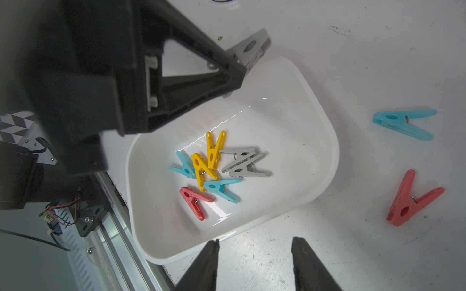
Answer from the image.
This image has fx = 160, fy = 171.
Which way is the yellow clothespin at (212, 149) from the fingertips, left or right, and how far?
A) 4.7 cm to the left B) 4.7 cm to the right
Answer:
A)
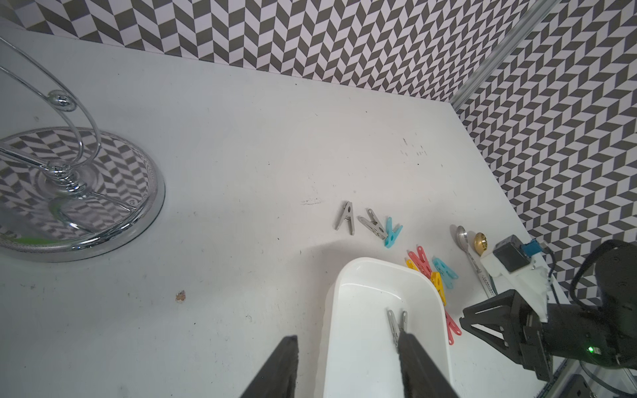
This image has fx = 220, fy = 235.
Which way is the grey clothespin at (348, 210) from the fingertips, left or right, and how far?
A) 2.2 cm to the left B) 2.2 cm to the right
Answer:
B)
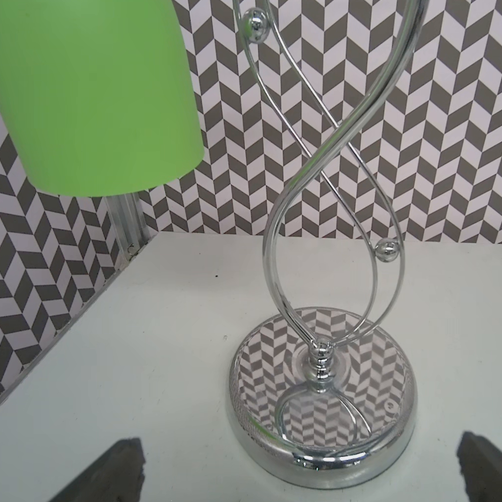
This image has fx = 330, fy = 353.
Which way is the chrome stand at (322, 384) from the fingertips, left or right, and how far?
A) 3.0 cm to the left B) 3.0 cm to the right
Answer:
B)
